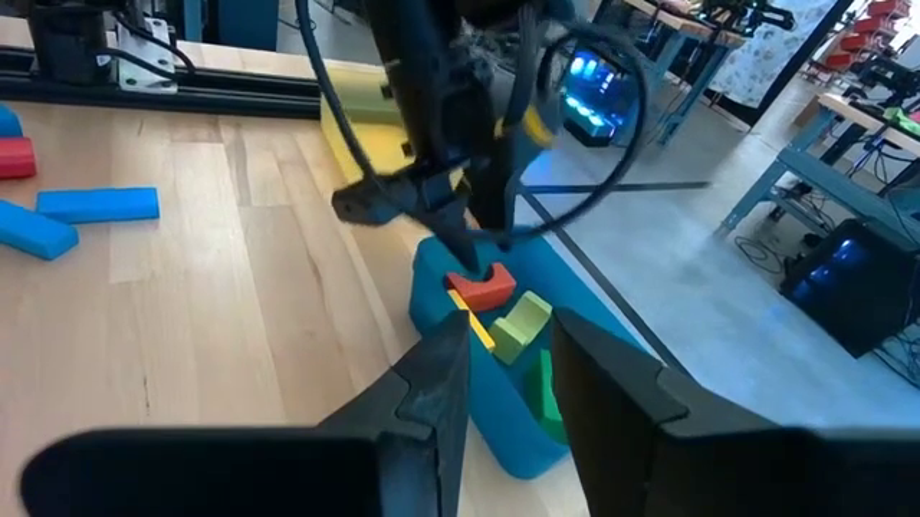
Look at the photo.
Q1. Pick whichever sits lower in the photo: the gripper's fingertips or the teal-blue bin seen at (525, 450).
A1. The teal-blue bin seen at (525, 450)

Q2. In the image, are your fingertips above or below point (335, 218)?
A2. Below

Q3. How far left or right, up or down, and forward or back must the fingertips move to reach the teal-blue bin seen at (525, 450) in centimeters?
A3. 3.1 to the right, 16.1 down and 13.5 forward

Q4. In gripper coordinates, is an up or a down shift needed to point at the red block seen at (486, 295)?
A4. down

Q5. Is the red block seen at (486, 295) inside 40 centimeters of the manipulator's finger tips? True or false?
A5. True

